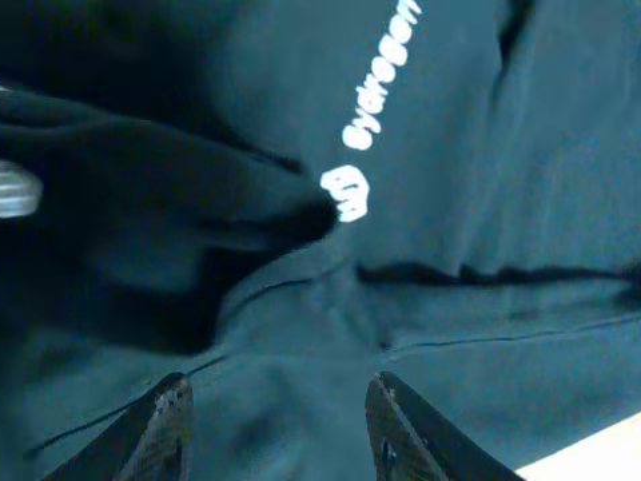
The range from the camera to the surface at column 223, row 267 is 166 millimetres.
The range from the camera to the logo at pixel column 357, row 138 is 192 millimetres.
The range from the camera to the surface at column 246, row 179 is 163 millimetres.
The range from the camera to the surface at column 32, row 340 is 132 millimetres.
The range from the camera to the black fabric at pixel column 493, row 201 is 247 millimetres.
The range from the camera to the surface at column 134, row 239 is 149 millimetres.
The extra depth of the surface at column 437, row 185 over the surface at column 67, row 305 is 89 millimetres.
